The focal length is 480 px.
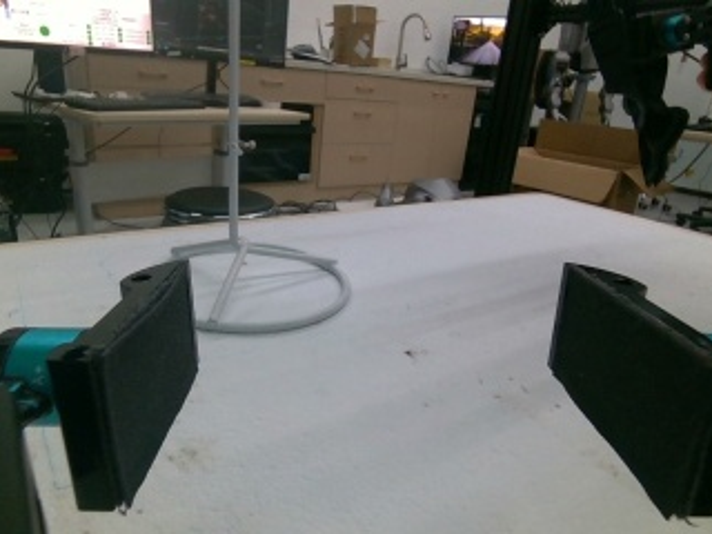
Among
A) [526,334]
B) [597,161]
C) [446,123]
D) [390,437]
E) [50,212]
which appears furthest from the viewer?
[446,123]

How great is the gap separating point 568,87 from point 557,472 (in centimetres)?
282.4

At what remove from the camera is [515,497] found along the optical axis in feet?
0.591

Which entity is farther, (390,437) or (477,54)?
(477,54)

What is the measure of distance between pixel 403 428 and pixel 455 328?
12.2 cm

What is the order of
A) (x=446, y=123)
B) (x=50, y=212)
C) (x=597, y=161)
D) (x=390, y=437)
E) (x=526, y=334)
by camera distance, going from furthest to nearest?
(x=446, y=123) → (x=50, y=212) → (x=597, y=161) → (x=526, y=334) → (x=390, y=437)

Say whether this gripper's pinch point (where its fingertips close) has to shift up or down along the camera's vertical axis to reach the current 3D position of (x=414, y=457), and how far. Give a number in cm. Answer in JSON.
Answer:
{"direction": "down", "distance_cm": 7.0}

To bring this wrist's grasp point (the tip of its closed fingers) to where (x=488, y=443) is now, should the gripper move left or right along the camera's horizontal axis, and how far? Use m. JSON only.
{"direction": "right", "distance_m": 0.053}

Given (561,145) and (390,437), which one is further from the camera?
(561,145)

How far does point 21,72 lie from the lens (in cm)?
225.4

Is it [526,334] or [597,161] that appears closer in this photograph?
[526,334]

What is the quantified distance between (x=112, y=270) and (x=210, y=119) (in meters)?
1.163

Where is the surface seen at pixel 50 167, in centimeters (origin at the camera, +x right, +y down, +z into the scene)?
(-144.5, -46.8, 217.1)

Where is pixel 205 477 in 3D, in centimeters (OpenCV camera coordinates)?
(-5.4, 7.5, 16.8)

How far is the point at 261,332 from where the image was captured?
278mm

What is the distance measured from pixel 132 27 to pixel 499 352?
140.7 centimetres

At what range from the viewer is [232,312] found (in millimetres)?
299

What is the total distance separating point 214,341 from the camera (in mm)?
262

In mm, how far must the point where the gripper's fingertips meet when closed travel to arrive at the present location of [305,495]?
93

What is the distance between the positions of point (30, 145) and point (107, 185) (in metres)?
0.797

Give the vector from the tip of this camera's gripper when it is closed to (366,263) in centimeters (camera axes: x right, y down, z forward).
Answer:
(0.5, -0.9, 31.9)

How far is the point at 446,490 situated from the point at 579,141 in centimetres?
194.1

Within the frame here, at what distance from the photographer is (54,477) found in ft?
0.522

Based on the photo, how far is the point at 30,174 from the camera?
2.142 m

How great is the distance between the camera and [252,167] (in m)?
1.991

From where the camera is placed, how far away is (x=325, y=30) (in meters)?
2.493

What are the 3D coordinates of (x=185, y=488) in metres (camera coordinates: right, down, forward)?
(-0.059, 0.076, 0.162)
